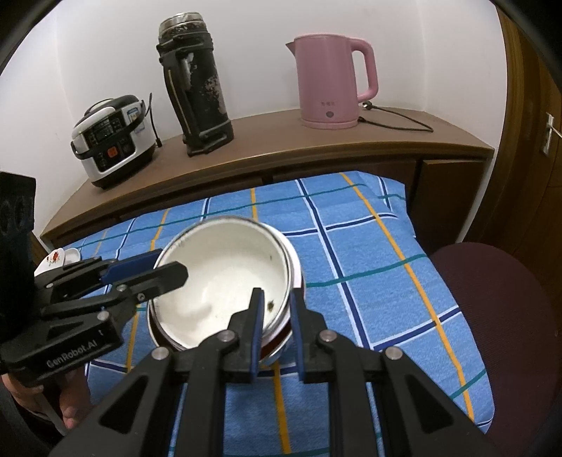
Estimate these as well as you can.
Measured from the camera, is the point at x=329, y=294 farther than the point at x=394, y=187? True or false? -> False.
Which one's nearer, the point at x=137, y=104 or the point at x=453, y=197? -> The point at x=137, y=104.
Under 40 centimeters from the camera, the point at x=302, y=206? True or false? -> True.
